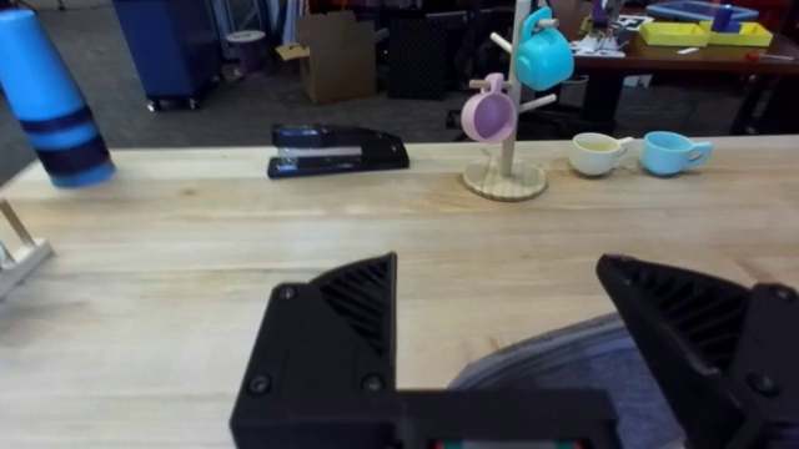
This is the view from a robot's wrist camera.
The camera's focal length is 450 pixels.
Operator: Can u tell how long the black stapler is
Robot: 6.5 inches
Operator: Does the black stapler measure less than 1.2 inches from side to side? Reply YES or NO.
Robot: NO
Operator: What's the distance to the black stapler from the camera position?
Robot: 22.9 inches
